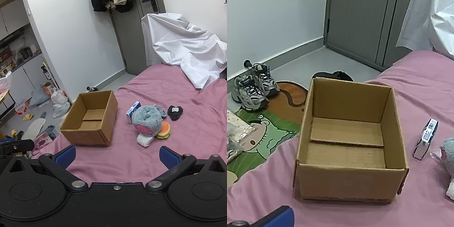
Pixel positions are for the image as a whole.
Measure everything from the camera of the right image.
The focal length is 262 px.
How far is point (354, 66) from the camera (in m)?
1.57
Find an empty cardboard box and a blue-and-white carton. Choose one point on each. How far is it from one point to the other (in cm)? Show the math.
Empty cardboard box: at (349, 144), depth ≈ 47.3 cm
Blue-and-white carton: at (426, 137), depth ≈ 46.3 cm
Offset across the image ≈ 13.9 cm
Depth offset = 47.3 - 46.3 = 1.0 cm
Distance = √(offset across the image² + depth offset²) = √(13.9² + 1.0²) = 13.9 cm
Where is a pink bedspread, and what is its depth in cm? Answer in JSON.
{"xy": [453, 107], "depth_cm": 61.8}
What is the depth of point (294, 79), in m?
1.38
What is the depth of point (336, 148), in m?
0.46
